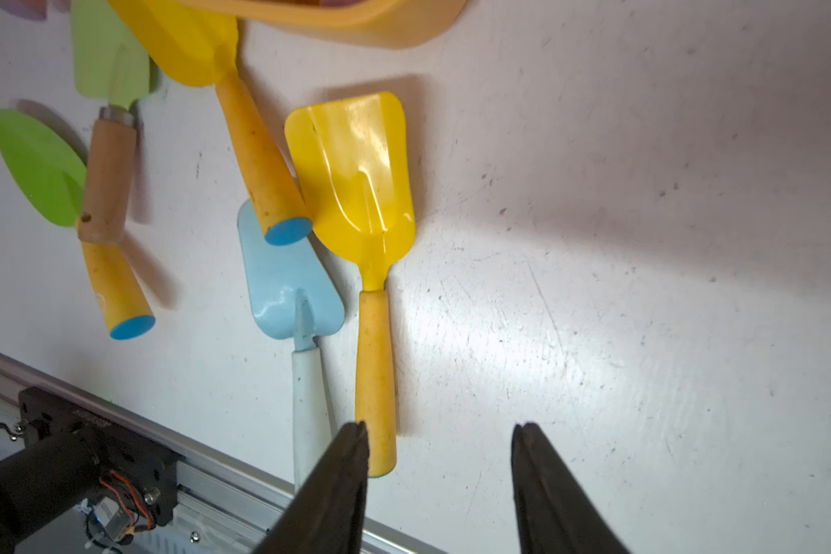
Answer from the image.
Prompt: Forward gap along the approach axis between gripper tips and the yellow shovel at x=369, y=263? Reply in plain English.
Response: Projected onto the approach axis, the distance from the fingertips to the yellow shovel at x=369, y=263 comes to 119mm.

Prompt: Right or left: which way to slide the gripper toward the yellow shovel at x=369, y=263? Reply in plain English.
Response: In the photo, the yellow shovel at x=369, y=263 is found to the left of the gripper.

